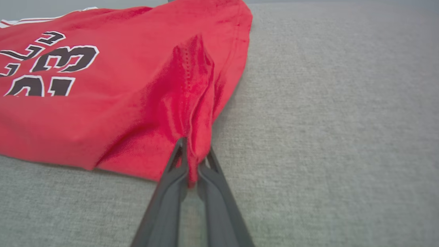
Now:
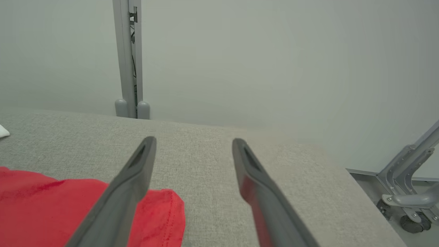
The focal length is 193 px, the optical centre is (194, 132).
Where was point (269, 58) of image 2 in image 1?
out of view
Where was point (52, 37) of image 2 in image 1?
out of view
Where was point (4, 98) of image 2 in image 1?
hidden
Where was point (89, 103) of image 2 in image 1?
hidden
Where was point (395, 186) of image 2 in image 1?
out of view
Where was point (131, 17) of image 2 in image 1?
out of view
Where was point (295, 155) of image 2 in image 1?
[396, 13]
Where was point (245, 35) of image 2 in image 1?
out of view
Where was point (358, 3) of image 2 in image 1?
out of view
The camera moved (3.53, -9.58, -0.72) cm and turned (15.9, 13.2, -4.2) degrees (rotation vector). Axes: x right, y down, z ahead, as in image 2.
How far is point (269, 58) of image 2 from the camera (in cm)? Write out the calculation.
Match in image 1: out of view, so can't triangulate
Depth ≈ 52.0 cm
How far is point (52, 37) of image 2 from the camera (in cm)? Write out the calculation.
Match in image 1: out of view, so can't triangulate
Depth ≈ 49.2 cm
